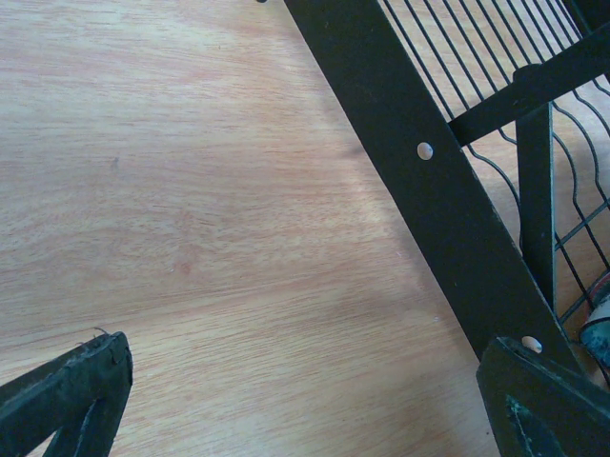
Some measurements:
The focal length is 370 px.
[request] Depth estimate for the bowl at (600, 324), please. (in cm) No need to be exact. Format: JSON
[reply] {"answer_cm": 22}
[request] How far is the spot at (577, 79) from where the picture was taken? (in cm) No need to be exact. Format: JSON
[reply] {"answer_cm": 11}
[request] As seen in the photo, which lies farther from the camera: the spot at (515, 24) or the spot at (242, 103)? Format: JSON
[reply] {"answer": "spot at (515, 24)"}
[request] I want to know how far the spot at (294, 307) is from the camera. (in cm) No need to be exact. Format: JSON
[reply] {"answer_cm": 18}
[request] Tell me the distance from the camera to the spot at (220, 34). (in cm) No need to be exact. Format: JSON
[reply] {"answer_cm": 20}
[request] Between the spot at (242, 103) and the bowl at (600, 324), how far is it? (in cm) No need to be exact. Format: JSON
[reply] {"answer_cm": 25}
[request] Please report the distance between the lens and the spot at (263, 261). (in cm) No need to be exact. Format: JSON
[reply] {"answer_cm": 18}
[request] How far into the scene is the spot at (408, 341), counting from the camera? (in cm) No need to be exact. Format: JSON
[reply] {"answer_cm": 20}
